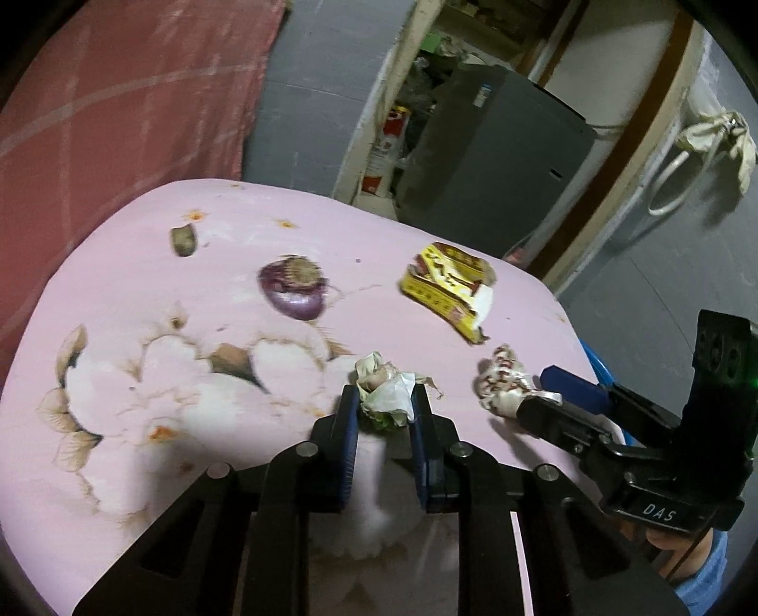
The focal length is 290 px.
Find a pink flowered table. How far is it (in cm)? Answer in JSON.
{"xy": [142, 266], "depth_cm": 12.7}
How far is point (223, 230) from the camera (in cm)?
16.6
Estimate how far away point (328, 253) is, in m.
0.200
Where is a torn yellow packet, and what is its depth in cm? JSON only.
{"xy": [448, 289], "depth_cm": 19.7}
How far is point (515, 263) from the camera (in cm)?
116.0
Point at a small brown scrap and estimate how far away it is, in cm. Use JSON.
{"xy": [184, 240], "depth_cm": 14.1}
